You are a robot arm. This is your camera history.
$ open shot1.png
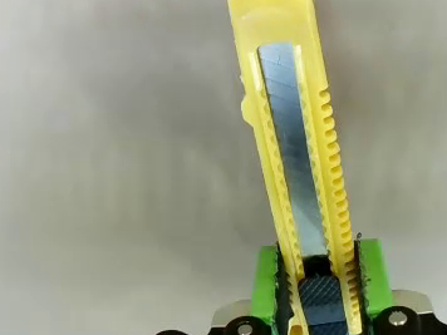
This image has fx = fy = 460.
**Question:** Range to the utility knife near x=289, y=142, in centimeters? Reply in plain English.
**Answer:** The utility knife near x=289, y=142 is at a depth of 12 cm.

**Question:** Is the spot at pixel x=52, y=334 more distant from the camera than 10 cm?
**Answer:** yes

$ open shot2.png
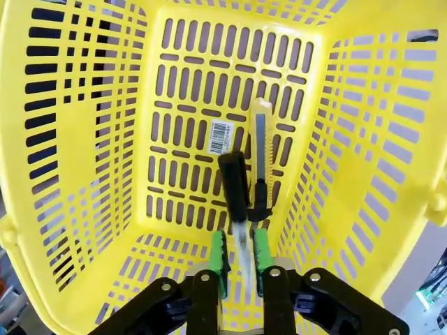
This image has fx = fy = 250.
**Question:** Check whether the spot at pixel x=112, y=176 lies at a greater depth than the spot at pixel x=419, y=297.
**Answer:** no

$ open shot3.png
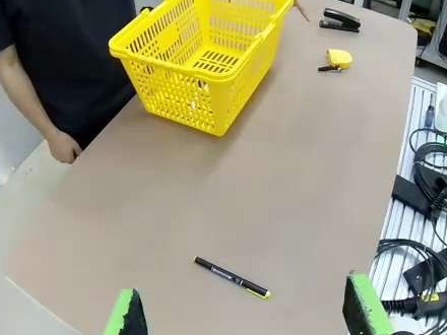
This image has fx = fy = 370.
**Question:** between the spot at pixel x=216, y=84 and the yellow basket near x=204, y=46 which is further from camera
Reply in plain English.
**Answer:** When the spot at pixel x=216, y=84 and the yellow basket near x=204, y=46 are compared by camera distance, the farther is the yellow basket near x=204, y=46.

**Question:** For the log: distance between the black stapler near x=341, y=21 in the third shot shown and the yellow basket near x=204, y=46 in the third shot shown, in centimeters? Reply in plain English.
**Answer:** The segment joining the black stapler near x=341, y=21 in the third shot shown and the yellow basket near x=204, y=46 in the third shot shown has a length of 43 cm.

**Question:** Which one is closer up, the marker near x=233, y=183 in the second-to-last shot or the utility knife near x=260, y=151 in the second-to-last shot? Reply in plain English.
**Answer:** Of the marker near x=233, y=183 in the second-to-last shot and the utility knife near x=260, y=151 in the second-to-last shot, the one in front from the camera's view is the marker.

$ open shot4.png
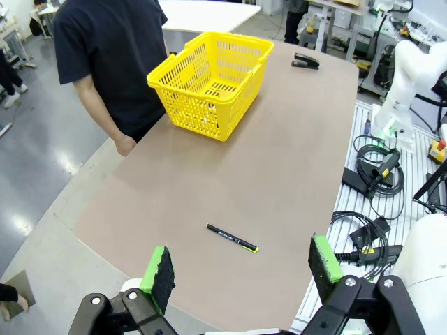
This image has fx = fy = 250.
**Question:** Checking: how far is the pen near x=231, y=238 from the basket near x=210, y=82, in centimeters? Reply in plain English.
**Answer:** The vector from the pen near x=231, y=238 to the basket near x=210, y=82 has a length of 59 cm.

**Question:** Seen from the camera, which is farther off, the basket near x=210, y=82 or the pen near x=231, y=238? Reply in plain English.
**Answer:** Of the basket near x=210, y=82 and the pen near x=231, y=238, the one with the larger depth is the basket.

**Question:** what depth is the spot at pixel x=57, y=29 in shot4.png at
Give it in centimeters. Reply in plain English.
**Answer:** Relative to the camera, the spot at pixel x=57, y=29 in shot4.png sits at a depth of 53 cm.

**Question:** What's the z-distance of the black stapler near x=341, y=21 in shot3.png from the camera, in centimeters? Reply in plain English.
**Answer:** The range from the camera to the black stapler near x=341, y=21 in shot3.png is 100 cm.

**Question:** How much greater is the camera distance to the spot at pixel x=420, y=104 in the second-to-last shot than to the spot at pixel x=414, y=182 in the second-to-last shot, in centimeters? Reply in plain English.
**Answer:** Compared with the spot at pixel x=414, y=182 in the second-to-last shot, the spot at pixel x=420, y=104 in the second-to-last shot is farther from the lens by 17 cm.

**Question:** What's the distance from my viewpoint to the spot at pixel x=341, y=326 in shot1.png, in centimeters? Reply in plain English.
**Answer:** The spot at pixel x=341, y=326 in shot1.png is at a depth of 14 cm.

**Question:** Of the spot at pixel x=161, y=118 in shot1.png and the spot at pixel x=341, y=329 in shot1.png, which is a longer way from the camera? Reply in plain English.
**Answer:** Checking the spot at pixel x=161, y=118 in shot1.png against the spot at pixel x=341, y=329 in shot1.png, the farther from the camera turns out to be the spot at pixel x=161, y=118 in shot1.png.

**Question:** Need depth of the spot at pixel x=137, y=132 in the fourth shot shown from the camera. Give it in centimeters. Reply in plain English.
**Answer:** The distance between the lens and the spot at pixel x=137, y=132 in the fourth shot shown is 91 cm.

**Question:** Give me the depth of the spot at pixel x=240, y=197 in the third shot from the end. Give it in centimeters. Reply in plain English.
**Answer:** The camera sees the spot at pixel x=240, y=197 in the third shot from the end at a depth of 13 cm.

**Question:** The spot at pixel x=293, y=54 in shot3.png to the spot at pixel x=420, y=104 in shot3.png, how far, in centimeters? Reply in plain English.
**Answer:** The 3D distance between the spot at pixel x=293, y=54 in shot3.png and the spot at pixel x=420, y=104 in shot3.png comes to 45 cm.

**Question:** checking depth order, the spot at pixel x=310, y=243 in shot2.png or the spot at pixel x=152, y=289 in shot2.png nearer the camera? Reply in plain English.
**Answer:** From the camera's viewpoint, the closer of the spot at pixel x=310, y=243 in shot2.png and the spot at pixel x=152, y=289 in shot2.png is the spot at pixel x=152, y=289 in shot2.png.

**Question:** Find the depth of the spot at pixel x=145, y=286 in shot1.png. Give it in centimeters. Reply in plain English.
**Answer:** Looking through the camera, the spot at pixel x=145, y=286 in shot1.png is about 23 cm away.

